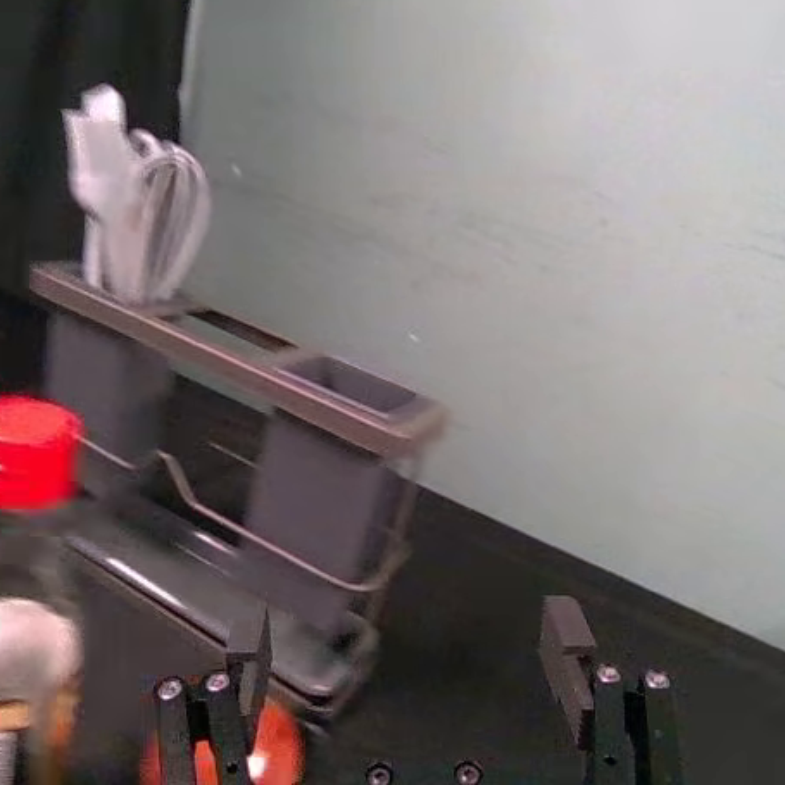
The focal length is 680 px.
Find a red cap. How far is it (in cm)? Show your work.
Position in the image: (18, 440)
Edge pixels: (14, 509), (22, 397)
Size in the image = √((22 - 14)² + (509 - 397)²) = 112 px
Real size ≈ 3.3 cm
Distance from the camera = focal length × real size / size in the image = 680 × 3.3 / 112 = 20.0 cm
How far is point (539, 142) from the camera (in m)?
0.777
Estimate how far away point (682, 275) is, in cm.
74.3
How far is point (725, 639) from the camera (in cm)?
49.3
